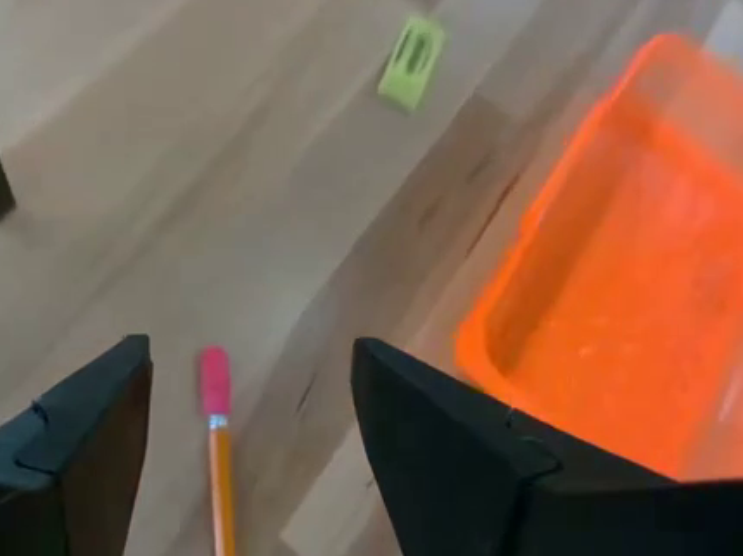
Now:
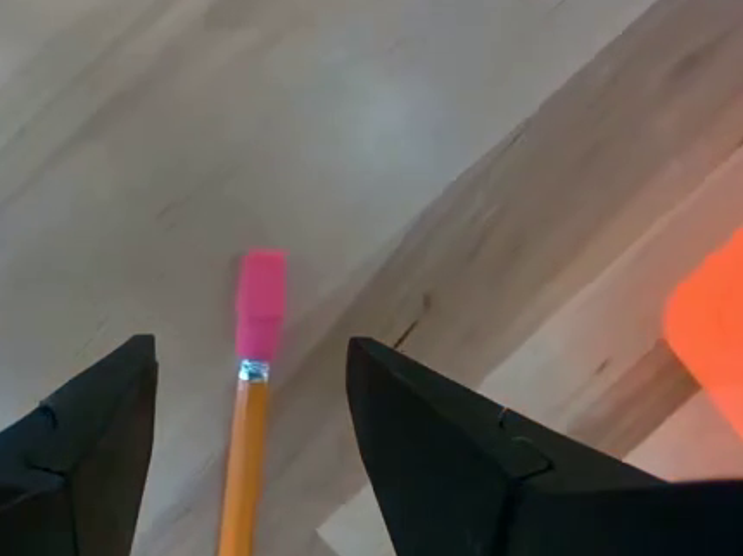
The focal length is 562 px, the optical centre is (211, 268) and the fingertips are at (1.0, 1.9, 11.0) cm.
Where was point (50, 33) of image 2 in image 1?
[73, 241]
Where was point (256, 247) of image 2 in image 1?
[210, 346]
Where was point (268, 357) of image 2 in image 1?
[226, 412]
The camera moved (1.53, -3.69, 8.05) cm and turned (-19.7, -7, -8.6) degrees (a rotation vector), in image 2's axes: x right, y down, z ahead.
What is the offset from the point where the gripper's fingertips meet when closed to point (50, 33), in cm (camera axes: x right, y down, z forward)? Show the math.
Match in image 1: (73, 241)
Lens distortion: small
Corrected for the turn = (73, 241) rotated by (19.7, 7, 8.6) degrees = (157, 22)
Parallax in x = 157 − 50 = 107 px
Pixels from centre = 157 − 211 = -54 px
Depth = (focal length × move right − pixels from centre × move ahead) / parallax = (562 × 1.53 − (-54) × 8.05) / 107 = (859.86 − (-434.7)) / 107 = 1294.56 / 107 = 12.1 cm
Right of the camera = (x − centre x) × depth / focal length = (50 − 211) × 12.1 / 562 = -3.5 cm
Down from the camera = (y − centre y) × depth / focal length = (33 − 268) × 12.1 / 562 = -5.1 cm
Offset = (right, down, depth) − fingertips = (-3.5, -5.1, 12.1) − (1.0, 1.9, 11.0) = (-4.5, -7.0, 1.1) cm
Is that point where the fingertips would close? no
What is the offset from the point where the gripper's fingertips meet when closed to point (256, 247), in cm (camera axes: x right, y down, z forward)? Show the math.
Match in image 1: (210, 346)
Lens distortion: small
Corrected for the turn = (210, 346) rotated by (19.7, 7, 8.6) degrees = (283, 155)
Parallax in y = 155 − 247 = -92 px
Pixels from centre = 155 − 268 = -113 px
Depth = (focal length × move down − pixels from centre × move ahead) / parallax = (562 × (-3.69) − (-113) × 8.05) / (-92) = (-2073.78 − (-909.65)) / (-92) = -1164.13 / (-92) = 12.7 cm
Right of the camera = (x − centre x) × depth / focal length = (256 − 211) × 12.7 / 562 = 1.0 cm
Down from the camera = (y − centre y) × depth / focal length = (247 − 268) × 12.7 / 562 = -0.5 cm
Offset = (right, down, depth) − fingertips = (1.0, -0.5, 12.7) − (1.0, 1.9, 11.0) = (0.0, -2.4, 1.7) cm
Is that point where the fingertips would close? no
